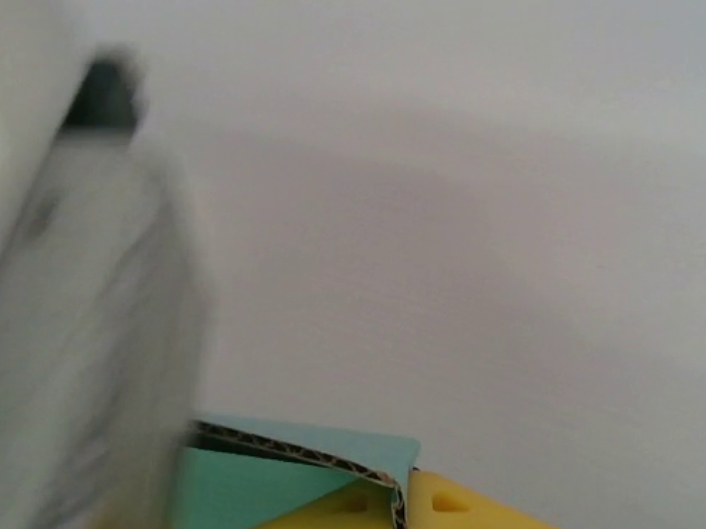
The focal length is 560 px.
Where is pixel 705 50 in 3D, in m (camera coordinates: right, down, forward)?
(0.180, -0.110, 0.274)

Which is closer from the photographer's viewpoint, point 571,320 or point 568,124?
point 571,320

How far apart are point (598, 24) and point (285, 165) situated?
0.19 m

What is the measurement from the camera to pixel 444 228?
0.816 feet

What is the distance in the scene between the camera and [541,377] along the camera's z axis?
0.20 meters

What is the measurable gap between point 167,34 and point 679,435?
369mm

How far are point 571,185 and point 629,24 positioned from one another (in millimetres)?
118

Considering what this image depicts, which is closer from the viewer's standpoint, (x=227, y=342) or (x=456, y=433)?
(x=456, y=433)

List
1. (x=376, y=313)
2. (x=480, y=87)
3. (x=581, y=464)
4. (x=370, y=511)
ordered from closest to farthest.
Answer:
(x=370, y=511) → (x=581, y=464) → (x=376, y=313) → (x=480, y=87)

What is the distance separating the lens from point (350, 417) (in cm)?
21.1

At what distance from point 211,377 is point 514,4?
26.6 centimetres

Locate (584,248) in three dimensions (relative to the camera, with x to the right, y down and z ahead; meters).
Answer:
(0.098, -0.007, 0.228)

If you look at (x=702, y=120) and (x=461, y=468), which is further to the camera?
(x=702, y=120)

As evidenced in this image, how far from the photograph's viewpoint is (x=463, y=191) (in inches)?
10.15

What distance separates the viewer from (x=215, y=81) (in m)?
0.34

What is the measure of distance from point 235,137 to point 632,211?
20.4 centimetres

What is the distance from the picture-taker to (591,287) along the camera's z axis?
8.58 inches

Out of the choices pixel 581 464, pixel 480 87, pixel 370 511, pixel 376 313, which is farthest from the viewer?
pixel 480 87

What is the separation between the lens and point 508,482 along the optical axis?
7.30 inches

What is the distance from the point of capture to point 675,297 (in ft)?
0.68

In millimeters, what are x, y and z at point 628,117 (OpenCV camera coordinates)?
(133, -71, 261)

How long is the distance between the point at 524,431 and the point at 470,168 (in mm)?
128

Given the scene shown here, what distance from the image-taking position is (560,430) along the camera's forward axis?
0.19 meters
